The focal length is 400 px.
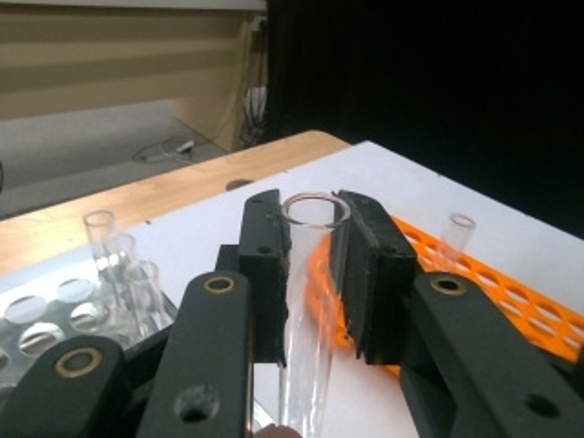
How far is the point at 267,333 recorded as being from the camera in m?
0.084

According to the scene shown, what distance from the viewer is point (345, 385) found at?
0.903 feet

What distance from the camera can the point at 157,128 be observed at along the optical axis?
2.128 m

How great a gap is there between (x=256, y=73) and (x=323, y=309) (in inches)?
72.62

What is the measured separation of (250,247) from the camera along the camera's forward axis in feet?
0.268

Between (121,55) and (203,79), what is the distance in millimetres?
374

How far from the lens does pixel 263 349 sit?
8.5cm

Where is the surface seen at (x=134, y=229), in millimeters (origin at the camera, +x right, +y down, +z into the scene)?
(-151, 10, 370)

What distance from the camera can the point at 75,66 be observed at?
1.313m

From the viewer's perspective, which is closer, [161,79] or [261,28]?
[161,79]

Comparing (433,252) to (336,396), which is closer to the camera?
(336,396)

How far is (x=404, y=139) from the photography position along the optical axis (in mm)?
1283

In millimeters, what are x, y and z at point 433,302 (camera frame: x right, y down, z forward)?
(24, 14, 69)

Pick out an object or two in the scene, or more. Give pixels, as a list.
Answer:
- clear test tube (307, 309)

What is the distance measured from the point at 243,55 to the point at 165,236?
1.538 m

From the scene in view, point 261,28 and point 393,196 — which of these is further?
point 261,28

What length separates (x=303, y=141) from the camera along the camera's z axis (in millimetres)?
652

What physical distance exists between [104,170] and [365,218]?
1.839 m
